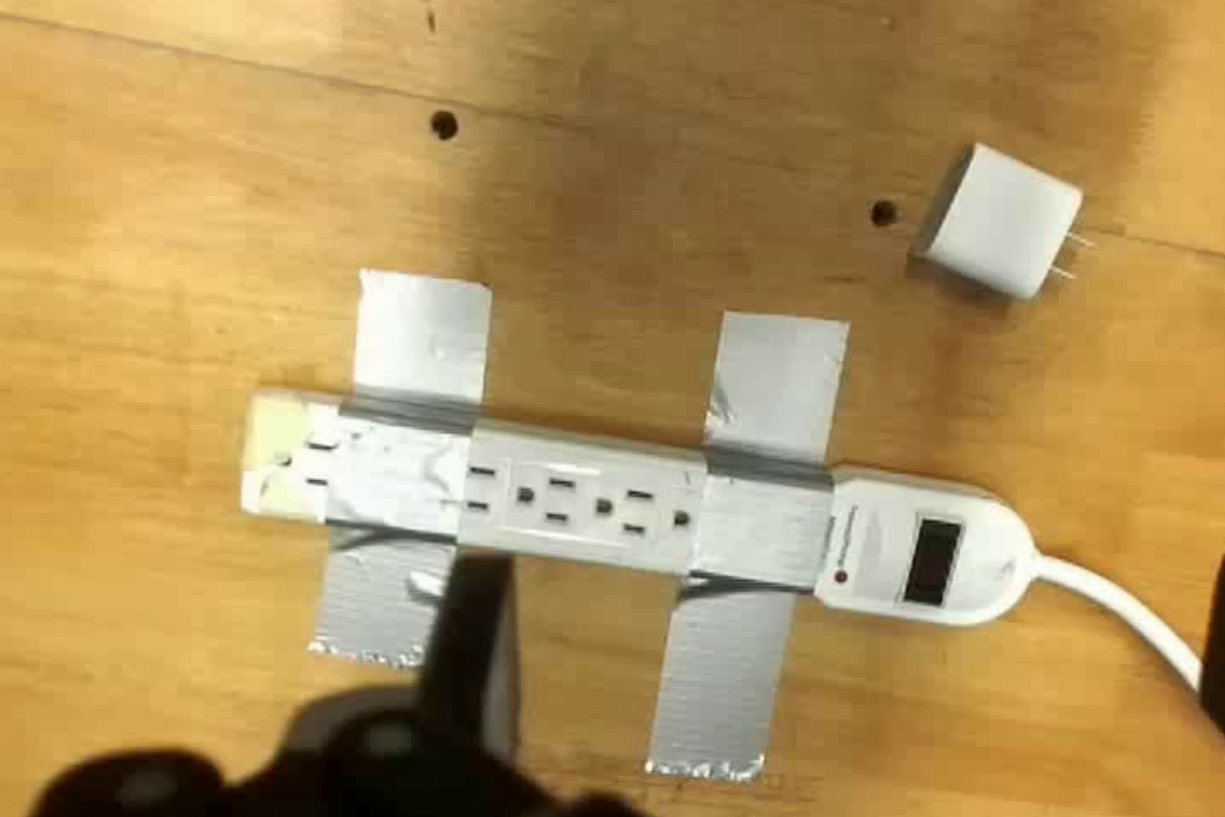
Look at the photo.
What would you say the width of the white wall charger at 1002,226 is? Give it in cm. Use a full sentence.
The width of the white wall charger at 1002,226 is 4.7 cm.

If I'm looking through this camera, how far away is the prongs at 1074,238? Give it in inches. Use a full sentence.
The prongs at 1074,238 is at a depth of 18.0 in.

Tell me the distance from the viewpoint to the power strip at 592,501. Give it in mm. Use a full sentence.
The depth of the power strip at 592,501 is 453 mm.

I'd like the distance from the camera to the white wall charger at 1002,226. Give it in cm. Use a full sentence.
Relative to the camera, the white wall charger at 1002,226 sits at a depth of 43.6 cm.

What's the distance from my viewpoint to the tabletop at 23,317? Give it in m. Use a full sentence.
The tabletop at 23,317 is at a depth of 0.457 m.

